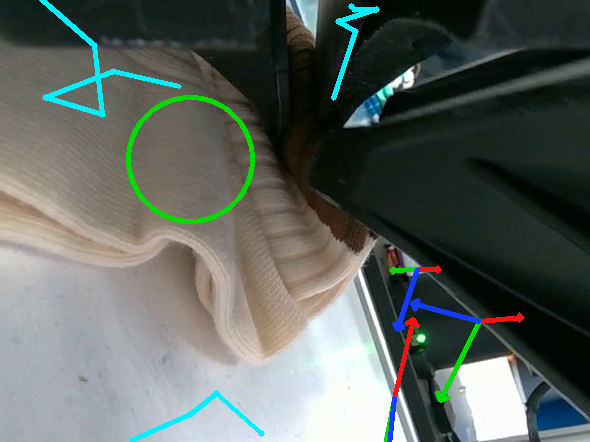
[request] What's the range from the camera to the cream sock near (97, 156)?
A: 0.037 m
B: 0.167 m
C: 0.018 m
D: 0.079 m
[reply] D: 0.079 m
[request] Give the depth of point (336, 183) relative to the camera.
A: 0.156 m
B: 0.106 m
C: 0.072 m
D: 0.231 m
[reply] B: 0.106 m
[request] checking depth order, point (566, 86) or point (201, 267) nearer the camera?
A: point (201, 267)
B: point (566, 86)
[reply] B: point (566, 86)
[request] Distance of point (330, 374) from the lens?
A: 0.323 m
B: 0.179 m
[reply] B: 0.179 m
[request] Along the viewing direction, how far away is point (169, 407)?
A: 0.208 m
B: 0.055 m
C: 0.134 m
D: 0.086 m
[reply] D: 0.086 m
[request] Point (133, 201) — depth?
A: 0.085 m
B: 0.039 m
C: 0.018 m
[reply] A: 0.085 m
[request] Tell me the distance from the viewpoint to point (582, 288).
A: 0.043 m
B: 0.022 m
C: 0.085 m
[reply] C: 0.085 m
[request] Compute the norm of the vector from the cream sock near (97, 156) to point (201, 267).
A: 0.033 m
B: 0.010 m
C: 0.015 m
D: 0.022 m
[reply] A: 0.033 m
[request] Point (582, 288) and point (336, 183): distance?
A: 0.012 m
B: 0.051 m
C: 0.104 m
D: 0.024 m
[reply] B: 0.051 m
